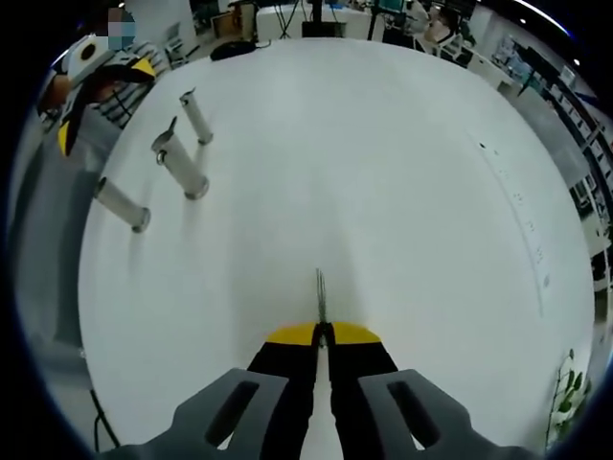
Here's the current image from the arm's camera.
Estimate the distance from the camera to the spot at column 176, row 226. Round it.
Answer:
I'd say 14 centimetres.
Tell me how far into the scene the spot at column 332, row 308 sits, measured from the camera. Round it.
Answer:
Somewhere near 13 centimetres.
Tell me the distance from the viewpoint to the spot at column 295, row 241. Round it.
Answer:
It's about 14 centimetres away.
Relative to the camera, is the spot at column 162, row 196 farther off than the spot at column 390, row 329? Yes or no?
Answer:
Yes
